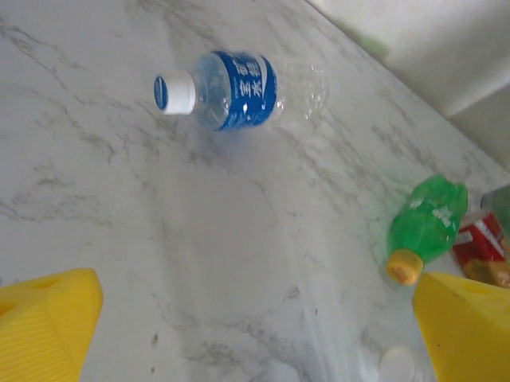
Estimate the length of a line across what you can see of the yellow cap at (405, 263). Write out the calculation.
Actual span ≈ 3.2 cm
Edges: (397, 281), (412, 251)
Apparent span = √((412 - 397)² + (281 - 251)²) = 34 px
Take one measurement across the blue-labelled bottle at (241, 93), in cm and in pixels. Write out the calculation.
Actual span ≈ 5.9 cm
Edges: (241, 52), (241, 127)
Apparent span = 127 - 52 = 75 px
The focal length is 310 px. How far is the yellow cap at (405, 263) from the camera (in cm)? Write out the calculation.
Distance from the camera = focal length × actual span / apparent span = 310 × 3.2 / 34 = 29.2 cm
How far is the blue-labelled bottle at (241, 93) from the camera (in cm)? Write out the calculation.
Distance from the camera = focal length × actual span / apparent span = 310 × 5.9 / 75 = 24.4 cm
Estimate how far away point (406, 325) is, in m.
0.315
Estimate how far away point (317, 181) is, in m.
0.328
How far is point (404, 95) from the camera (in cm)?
52.8
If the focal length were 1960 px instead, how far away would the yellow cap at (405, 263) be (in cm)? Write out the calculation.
Distance from the camera = focal length × actual span / apparent span = 1960 × 3.2 / 34 = 184.5 cm
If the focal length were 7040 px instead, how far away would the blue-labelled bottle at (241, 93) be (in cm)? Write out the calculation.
Distance from the camera = focal length × actual span / apparent span = 7040 × 5.9 / 75 = 553.8 cm
